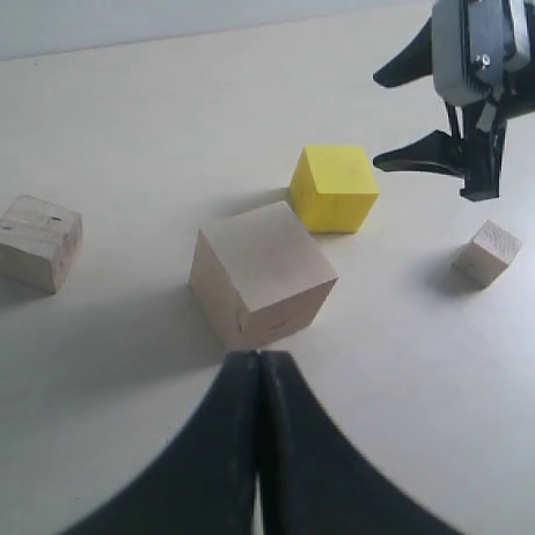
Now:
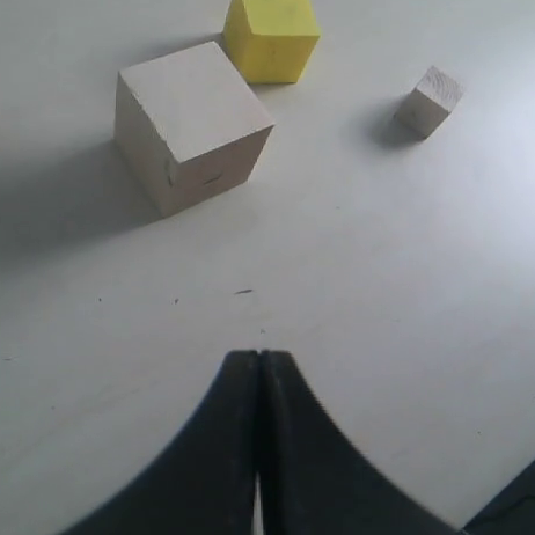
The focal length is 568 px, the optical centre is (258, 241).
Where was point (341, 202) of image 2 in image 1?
[402, 349]
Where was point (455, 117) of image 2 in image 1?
[515, 268]
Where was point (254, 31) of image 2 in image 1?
[318, 191]
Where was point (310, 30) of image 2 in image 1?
[370, 189]
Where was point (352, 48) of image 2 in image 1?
[409, 200]
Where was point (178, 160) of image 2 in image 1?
[250, 309]
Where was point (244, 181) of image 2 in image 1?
[309, 325]
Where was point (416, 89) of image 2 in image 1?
[473, 242]
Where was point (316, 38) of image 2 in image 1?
[376, 196]
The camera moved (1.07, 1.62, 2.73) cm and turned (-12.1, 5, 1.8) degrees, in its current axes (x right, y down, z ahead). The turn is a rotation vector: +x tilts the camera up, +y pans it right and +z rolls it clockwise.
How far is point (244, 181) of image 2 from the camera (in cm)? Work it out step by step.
In image 1: (309, 325)
Lens distortion: small
Without the rotation = (309, 325) rotated by (12.1, -5, -1.8) degrees = (260, 203)
Shift in y = 203 - 181 = 22 px
Pixels from centre = 203 - 241 = -38 px
Depth = (focal length * move down - pixels from centre * move ahead) / shift = (568 * 1.62 - (-38) * 2.73) / 22 = (920.16 - (-103.74)) / 22 = 1023.9 / 22 = 46.5 cm
